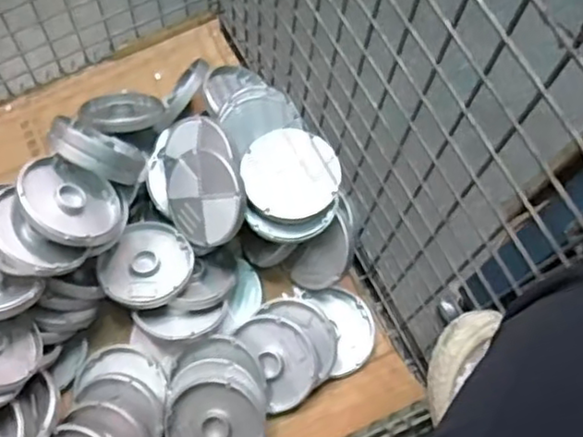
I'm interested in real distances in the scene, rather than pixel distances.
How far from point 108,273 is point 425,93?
52.6cm

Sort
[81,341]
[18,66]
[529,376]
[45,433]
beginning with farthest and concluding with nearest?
[18,66] → [81,341] → [45,433] → [529,376]

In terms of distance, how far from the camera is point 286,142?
949mm

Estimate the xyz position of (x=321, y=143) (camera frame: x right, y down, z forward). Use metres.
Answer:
(0.042, -0.106, 0.950)

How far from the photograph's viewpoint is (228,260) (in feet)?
3.274

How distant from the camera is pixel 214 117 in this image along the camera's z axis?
3.186 ft

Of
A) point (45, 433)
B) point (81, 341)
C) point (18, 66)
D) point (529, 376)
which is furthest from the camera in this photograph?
point (18, 66)

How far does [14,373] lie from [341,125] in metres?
0.541

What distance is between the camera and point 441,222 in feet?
2.395

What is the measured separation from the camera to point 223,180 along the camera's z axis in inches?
35.86

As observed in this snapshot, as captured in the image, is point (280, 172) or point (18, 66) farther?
point (18, 66)

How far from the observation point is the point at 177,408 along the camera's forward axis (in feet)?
2.987

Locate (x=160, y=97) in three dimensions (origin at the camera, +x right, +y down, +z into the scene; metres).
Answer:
(-0.234, -0.214, 1.158)

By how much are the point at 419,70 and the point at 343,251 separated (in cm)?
37.3

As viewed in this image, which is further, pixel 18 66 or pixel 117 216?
pixel 18 66

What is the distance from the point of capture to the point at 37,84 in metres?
1.145

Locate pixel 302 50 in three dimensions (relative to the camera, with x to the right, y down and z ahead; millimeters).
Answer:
(13, -224, 894)

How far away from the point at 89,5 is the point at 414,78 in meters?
0.639

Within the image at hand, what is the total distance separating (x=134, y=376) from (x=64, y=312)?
0.453 feet

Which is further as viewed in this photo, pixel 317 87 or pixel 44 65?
pixel 44 65

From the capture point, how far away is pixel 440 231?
0.742 m

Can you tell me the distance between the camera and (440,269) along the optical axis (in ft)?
2.570

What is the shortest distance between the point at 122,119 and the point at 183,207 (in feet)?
0.674
